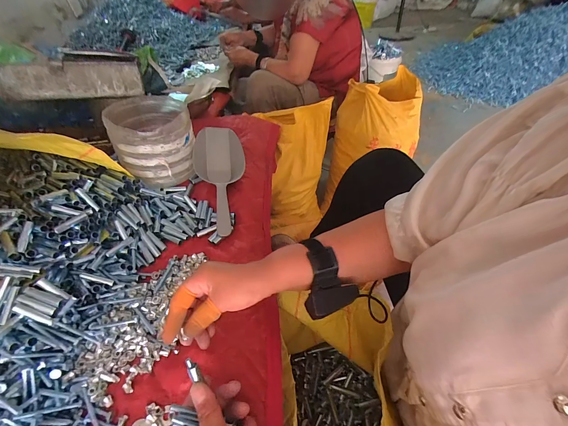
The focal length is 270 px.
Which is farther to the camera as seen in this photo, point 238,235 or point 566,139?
point 238,235

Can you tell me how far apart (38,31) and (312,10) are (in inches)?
39.74

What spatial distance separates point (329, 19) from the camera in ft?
3.071

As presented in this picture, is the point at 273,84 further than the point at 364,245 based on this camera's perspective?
Yes

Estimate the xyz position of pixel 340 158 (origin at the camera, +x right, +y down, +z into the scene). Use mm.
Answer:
(206, -201, 1001)

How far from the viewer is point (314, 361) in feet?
1.793

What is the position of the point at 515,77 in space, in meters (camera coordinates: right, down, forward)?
(1.445, -0.848, 1.710)

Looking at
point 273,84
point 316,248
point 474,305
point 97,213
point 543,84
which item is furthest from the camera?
point 543,84

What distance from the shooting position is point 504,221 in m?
0.209

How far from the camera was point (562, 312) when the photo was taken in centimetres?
16.4

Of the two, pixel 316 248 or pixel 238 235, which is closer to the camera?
pixel 316 248

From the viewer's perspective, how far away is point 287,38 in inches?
36.88

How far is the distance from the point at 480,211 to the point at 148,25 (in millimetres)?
1312

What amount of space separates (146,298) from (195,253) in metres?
0.102

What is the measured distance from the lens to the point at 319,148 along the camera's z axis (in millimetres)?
944

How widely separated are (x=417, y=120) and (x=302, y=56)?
0.494 metres

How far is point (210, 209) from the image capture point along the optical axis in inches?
21.56

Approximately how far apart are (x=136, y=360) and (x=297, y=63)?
3.517 ft

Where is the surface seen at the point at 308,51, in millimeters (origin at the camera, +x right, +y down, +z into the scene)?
(91, -598, 1013)

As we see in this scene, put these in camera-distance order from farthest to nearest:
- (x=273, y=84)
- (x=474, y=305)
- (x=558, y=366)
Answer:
(x=273, y=84) → (x=474, y=305) → (x=558, y=366)

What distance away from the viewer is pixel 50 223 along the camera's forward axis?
0.416 meters

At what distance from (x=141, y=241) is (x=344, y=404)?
0.460 metres

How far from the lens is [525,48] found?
1666mm
